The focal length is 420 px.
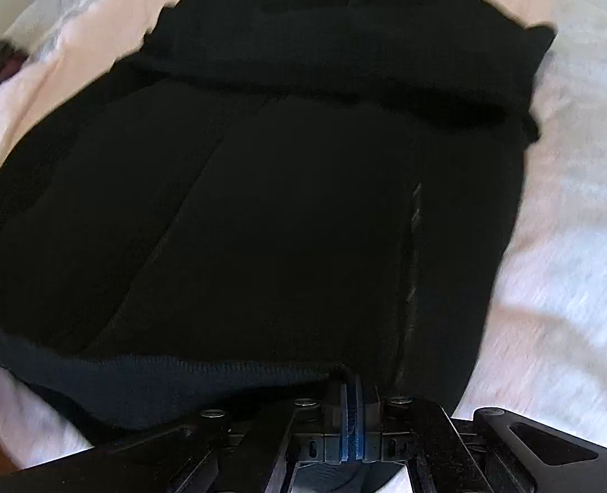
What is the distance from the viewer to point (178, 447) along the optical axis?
73 millimetres

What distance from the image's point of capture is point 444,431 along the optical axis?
0.077m

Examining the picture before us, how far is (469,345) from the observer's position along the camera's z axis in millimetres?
217

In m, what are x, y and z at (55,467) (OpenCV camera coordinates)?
(-0.047, 0.038, 0.060)

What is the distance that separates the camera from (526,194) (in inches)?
10.90

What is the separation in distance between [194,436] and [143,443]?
0.43 inches

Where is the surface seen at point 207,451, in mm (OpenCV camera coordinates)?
(-20, 40, 75)

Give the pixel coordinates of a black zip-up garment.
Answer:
[260, 183]

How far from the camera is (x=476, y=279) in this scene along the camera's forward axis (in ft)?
0.778

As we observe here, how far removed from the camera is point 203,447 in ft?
0.247

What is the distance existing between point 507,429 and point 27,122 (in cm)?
59.9

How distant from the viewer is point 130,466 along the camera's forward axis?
64 millimetres

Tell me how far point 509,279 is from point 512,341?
0.137ft

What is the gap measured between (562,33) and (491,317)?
1.375 feet

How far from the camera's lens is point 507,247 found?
25.1cm
